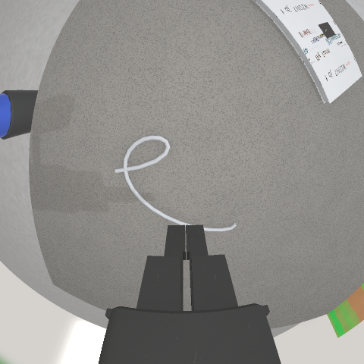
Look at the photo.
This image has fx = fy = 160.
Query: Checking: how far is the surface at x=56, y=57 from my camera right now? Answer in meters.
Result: 0.135m
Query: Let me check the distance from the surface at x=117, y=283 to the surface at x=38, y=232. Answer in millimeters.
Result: 220mm
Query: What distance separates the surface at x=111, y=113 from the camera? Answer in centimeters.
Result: 17.0cm
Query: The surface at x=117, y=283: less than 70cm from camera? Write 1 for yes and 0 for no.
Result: 1
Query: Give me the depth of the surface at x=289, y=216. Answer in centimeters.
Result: 21.6cm
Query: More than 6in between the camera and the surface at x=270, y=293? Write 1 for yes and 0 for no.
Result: 1
